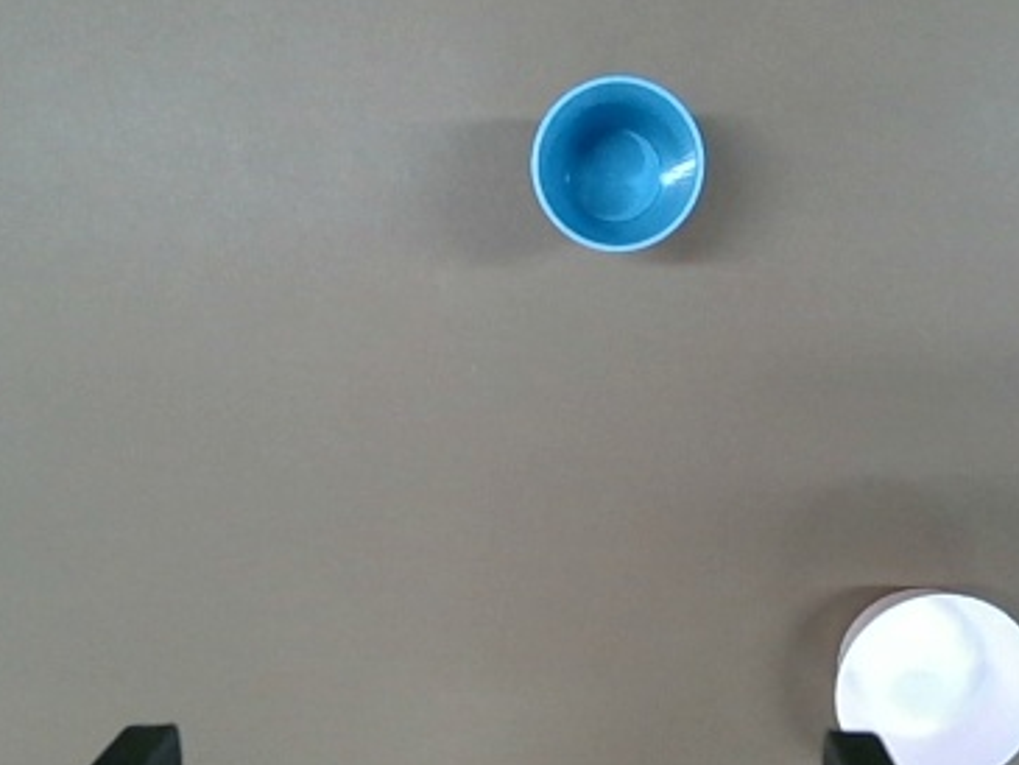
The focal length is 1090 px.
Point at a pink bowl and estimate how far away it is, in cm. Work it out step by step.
Position in the image: (939, 688)
Opposite edges: (860, 614), (1018, 752)
Apparent span = √((1018 − 860)² + (752 − 614)²) = 210 px
Real span ≈ 12.6 cm
Distance from the camera = focal length × real span / apparent span = 1090 × 12.6 / 210 = 65.4 cm
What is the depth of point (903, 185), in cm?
62.2
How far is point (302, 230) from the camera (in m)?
0.631
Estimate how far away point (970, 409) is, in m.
0.640
